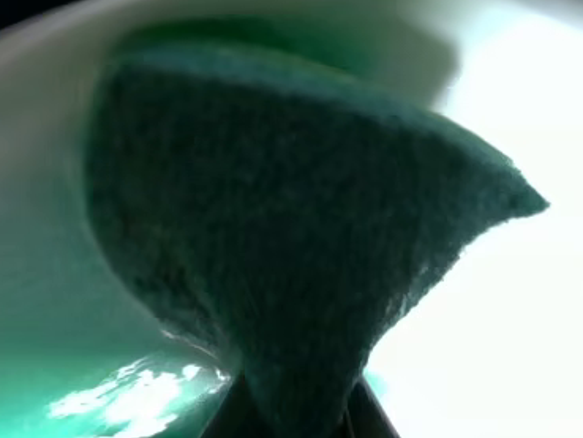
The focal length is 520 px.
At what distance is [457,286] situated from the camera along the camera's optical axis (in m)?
0.12

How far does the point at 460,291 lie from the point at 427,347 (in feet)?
0.05

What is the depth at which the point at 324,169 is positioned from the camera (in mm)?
92

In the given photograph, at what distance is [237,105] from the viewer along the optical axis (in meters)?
0.09

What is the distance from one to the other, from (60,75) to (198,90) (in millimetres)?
22

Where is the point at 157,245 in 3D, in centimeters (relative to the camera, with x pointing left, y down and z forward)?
(2.4, 0.5, 9.2)

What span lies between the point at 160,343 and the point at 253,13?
6.7 cm

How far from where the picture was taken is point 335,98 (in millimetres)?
90

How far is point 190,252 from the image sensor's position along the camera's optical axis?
90 millimetres

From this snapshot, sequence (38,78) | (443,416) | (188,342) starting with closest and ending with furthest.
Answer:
1. (38,78)
2. (188,342)
3. (443,416)

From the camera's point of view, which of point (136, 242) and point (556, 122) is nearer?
point (136, 242)

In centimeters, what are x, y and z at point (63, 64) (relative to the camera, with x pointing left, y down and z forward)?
(3.6, -2.4, 8.0)

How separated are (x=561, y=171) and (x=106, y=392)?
115 millimetres

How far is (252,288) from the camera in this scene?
9.0 centimetres

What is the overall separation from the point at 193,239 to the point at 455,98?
0.06 metres

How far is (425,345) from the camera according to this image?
0.401 ft

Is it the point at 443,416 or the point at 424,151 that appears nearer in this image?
the point at 424,151

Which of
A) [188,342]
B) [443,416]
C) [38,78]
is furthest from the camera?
[443,416]

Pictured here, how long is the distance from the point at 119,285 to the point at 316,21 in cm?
6.1

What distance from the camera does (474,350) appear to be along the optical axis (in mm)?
128

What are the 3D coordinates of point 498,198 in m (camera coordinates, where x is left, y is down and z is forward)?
(-0.045, -0.005, 0.110)

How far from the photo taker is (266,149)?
0.288 feet

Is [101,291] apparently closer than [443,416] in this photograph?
Yes
